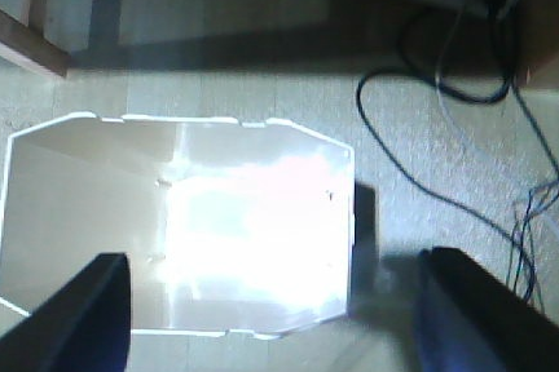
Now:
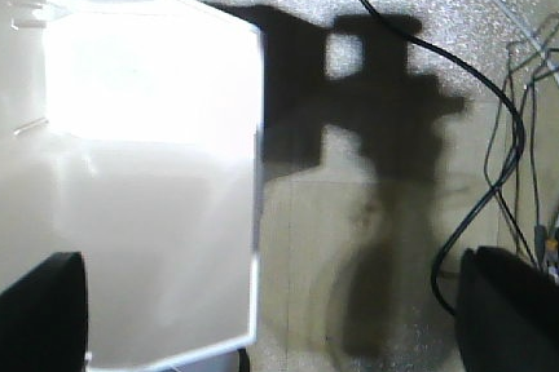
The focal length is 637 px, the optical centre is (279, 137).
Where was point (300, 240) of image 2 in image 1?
[357, 360]
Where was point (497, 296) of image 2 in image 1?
on the gripper
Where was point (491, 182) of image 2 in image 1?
hidden
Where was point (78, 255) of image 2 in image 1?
on the gripper
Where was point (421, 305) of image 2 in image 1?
out of view
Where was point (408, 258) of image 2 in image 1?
out of view
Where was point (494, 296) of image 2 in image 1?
on the gripper
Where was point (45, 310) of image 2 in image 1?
on the gripper
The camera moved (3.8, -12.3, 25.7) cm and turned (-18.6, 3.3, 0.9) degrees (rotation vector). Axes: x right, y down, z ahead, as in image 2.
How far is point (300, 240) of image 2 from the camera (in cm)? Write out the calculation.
In image 1: (357, 360)
Lens distortion: small
With the camera's turn undone = (357, 360) rotated by (18.6, -3.3, -0.9) degrees = (318, 143)
Disparity in y = 143 - 240 = -97 px
Pixels from centre = 143 - 137 = 6 px
Depth = (focal length · move down - pixels from centre · move ahead) / disparity = (637 · (-12.3) - 6 · 25.7) / (-97) = (-7835.1 - 154.2) / (-97) = -7989.3 / (-97) = 82.4 cm
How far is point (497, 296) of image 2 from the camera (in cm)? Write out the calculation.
In image 1: it moves with the camera, so can't triangulate
Estimated depth ≈ 10.1 cm
